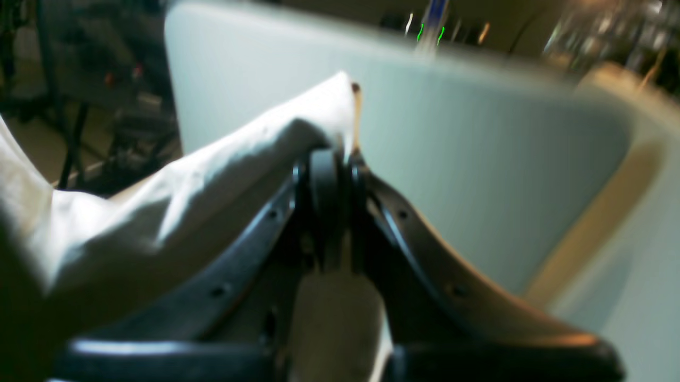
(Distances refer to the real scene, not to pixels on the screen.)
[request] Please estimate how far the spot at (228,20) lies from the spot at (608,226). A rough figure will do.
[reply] 67 centimetres
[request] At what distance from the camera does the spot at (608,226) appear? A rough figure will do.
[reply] 44 centimetres
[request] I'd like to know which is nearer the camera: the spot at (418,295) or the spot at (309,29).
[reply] the spot at (418,295)
